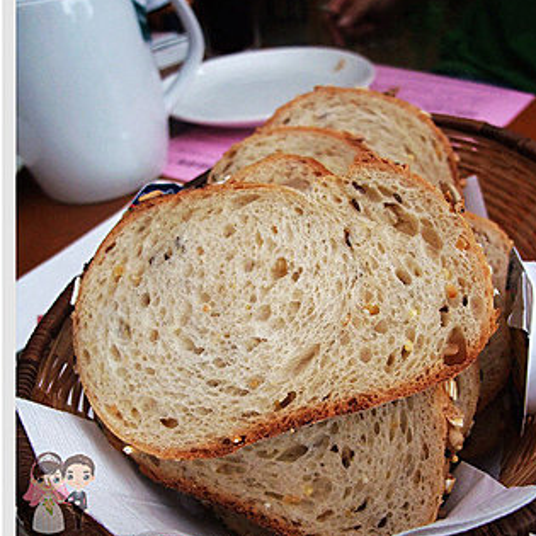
How long is the bread slice at 278,308 in actual size (cm)? Roughly is fine. Number only.
15
